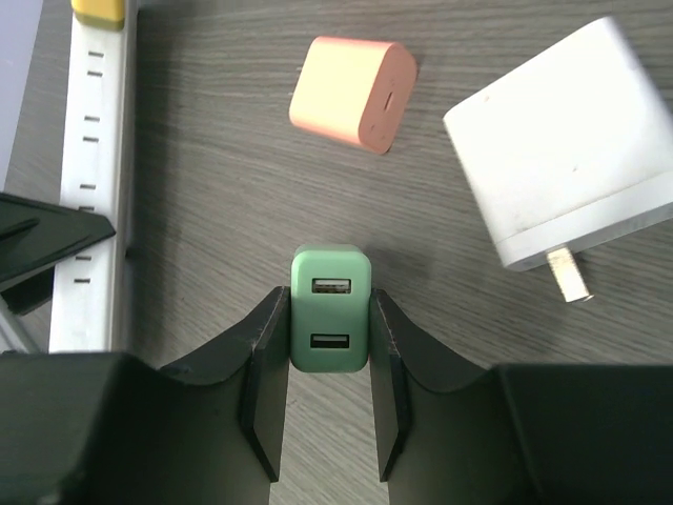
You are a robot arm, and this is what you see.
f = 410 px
Question: So in this shot, is the power strip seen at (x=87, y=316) right or left of the plugged-in green plug seen at (x=330, y=288)?
Answer: left

Question: What 3D move in camera directions (left/right, up/down, forward/back) takes the yellow plug seen at (x=97, y=18) to the position of the plugged-in green plug seen at (x=330, y=288)? (Unit: inches) Use signs: + is right and up and forward.
Answer: 5.4, -5.8, -4.2

Question: Vertically in the image, from the power strip to the yellow plug seen at (x=97, y=18): up or down?
Answer: up

